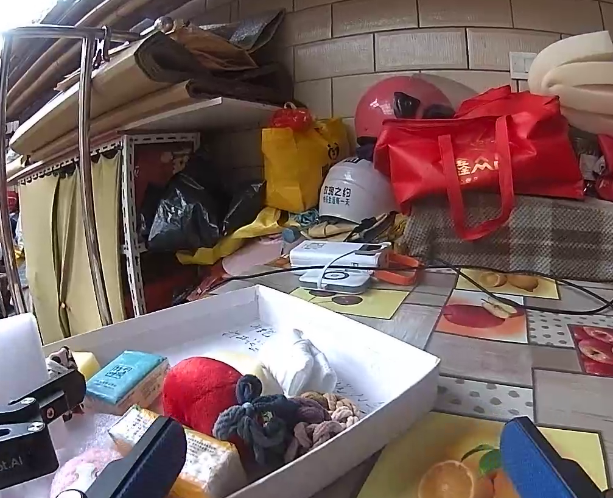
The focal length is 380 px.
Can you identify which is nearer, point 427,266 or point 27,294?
point 427,266

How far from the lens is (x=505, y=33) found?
813mm

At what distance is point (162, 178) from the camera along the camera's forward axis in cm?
109.9

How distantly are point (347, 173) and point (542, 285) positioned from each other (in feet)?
1.751

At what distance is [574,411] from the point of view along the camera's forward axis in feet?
0.700

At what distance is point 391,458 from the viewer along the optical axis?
0.668ft

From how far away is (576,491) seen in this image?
0.053 metres

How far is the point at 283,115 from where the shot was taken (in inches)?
35.09

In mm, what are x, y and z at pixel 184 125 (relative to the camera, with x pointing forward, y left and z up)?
(1024, 360, 369)

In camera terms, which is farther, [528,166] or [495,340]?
[528,166]

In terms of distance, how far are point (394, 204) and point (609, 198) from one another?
0.499m

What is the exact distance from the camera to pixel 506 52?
0.826m

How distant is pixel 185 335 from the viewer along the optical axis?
0.376 metres

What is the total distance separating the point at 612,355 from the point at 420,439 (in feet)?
0.795

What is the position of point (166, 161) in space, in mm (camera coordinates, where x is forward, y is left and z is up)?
(1118, 444, 289)

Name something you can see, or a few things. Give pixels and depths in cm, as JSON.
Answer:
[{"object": "red plush", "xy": [199, 391], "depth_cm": 18.9}, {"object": "white tray", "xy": [348, 439], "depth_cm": 18.2}]

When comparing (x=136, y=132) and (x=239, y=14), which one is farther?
(x=239, y=14)

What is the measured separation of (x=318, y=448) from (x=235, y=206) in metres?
0.866
